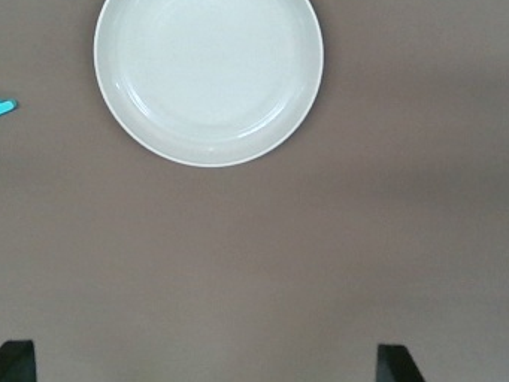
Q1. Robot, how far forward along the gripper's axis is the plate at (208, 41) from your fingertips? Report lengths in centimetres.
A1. Still 36.5 cm.

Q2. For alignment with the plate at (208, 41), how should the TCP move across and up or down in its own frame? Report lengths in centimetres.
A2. Move 2.3 cm left and 11.3 cm up.

